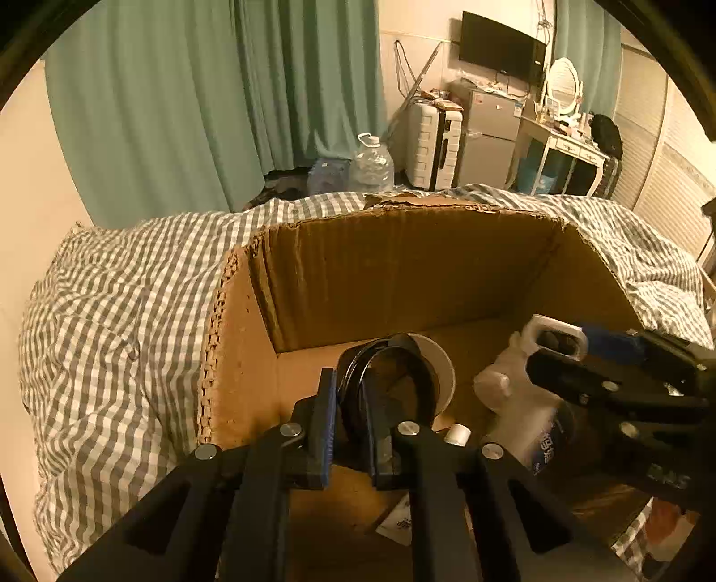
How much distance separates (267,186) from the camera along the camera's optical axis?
179.9 cm

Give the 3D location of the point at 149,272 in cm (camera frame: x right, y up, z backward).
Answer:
(-29.5, 5.0, -33.4)

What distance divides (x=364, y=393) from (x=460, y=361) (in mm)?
192

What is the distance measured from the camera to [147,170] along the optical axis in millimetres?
696

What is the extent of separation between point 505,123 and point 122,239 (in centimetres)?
203.5

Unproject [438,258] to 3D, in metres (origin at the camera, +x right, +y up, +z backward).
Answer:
(0.070, 0.036, -0.201)

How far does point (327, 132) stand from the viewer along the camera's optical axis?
5.389 ft

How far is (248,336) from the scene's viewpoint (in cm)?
15.9

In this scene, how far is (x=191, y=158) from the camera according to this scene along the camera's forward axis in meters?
0.95

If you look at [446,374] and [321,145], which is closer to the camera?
[446,374]

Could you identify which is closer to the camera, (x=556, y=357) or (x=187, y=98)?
(x=556, y=357)

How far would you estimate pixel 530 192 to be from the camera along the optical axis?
1691mm

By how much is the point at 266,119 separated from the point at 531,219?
210.7cm

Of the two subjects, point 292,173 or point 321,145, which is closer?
point 321,145

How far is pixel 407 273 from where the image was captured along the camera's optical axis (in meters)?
0.21

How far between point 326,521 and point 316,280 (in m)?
0.20

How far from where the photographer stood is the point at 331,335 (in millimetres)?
260

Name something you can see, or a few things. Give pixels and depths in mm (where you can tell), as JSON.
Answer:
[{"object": "open cardboard box", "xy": [250, 340], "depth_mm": 166}, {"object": "white card", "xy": [398, 524], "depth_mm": 170}, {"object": "grey-and-white checked duvet", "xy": [125, 322], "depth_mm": 262}, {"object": "black round ring", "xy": [402, 354]}, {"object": "small white cap", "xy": [459, 434]}]
